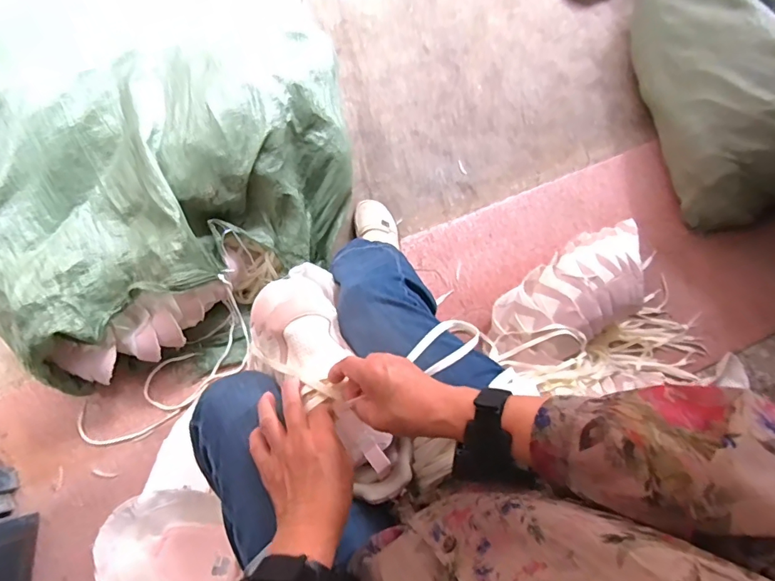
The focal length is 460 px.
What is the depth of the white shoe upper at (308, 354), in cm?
50.7
